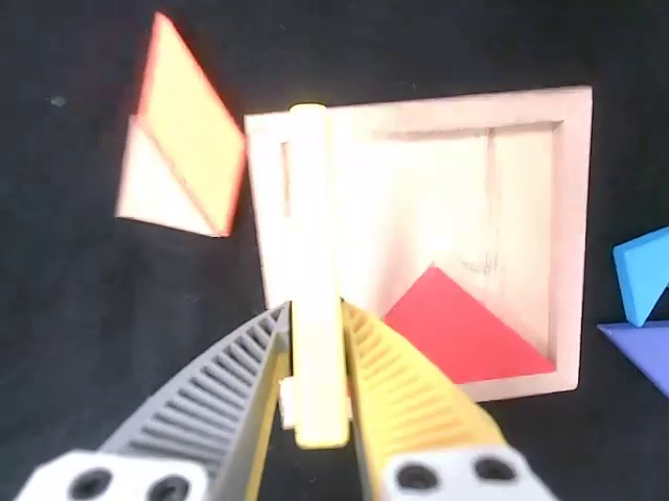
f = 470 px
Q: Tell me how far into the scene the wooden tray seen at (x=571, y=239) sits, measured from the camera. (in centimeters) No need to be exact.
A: 19 cm.
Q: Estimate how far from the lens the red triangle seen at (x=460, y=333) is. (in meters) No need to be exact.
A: 0.19 m.
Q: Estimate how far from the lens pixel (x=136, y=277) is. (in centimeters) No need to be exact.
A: 18 cm.
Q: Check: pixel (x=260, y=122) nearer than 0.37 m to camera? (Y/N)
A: Y.
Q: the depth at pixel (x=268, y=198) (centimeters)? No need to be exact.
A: 18 cm.
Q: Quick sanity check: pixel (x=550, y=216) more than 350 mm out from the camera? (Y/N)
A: N.
